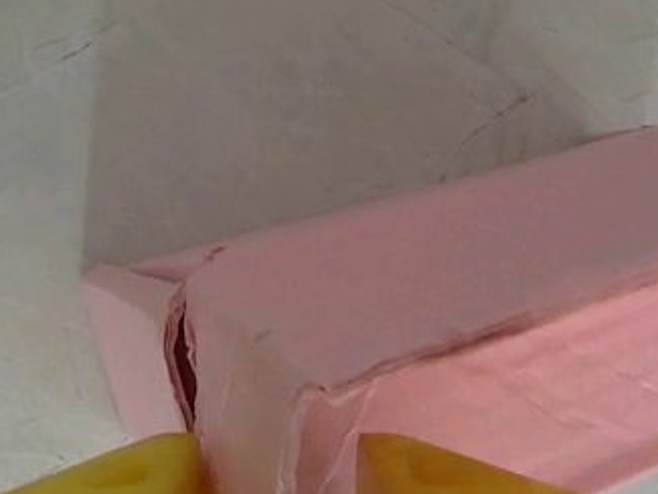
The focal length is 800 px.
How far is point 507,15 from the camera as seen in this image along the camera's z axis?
0.752ft

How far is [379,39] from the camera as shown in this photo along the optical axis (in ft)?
0.70

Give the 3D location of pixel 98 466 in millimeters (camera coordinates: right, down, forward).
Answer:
(-23, 22, 81)

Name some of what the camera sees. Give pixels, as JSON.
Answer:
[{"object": "paper box", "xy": [608, 276]}]

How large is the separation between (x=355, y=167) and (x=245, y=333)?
0.13m

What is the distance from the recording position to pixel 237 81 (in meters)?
0.20

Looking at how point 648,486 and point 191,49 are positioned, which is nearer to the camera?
point 191,49

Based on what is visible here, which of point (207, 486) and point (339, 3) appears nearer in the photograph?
point (207, 486)

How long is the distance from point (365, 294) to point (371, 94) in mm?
133

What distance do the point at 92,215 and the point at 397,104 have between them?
3.42 inches

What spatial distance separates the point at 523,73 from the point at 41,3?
5.31 inches

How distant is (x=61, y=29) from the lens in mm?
181

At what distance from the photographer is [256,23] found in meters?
0.20

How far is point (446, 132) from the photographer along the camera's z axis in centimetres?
22.2

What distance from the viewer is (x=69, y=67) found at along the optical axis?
18.2 centimetres

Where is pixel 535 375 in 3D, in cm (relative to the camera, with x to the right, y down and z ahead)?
(2.7, 1.7, 11.0)

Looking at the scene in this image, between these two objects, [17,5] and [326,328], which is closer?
[326,328]

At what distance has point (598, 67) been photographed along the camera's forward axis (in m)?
0.24
